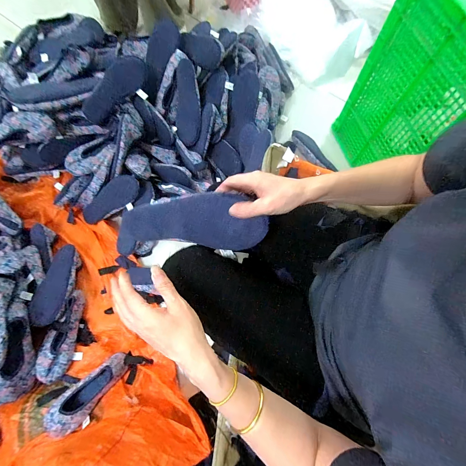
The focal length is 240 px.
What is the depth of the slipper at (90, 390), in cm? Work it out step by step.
Edge pixels: (120, 353), (50, 435)
Physical size parallel to the image plane ≈ 30.5 cm
Size in the image = √((120 − 50)² + (435 − 353)²) = 108 px
Distance from the camera = focal length × physical size / size in the image = 240 × 30.5 / 108 = 67.8 cm
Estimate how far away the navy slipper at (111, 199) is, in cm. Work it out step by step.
Edge pixels: (84, 218), (137, 180)
Physical size parallel to the image plane ≈ 22.9 cm
Size in the image = √((137 − 84)² + (218 − 180)²) = 65 px
Distance from the camera = focal length × physical size / size in the image = 240 × 22.9 / 65 = 84.6 cm
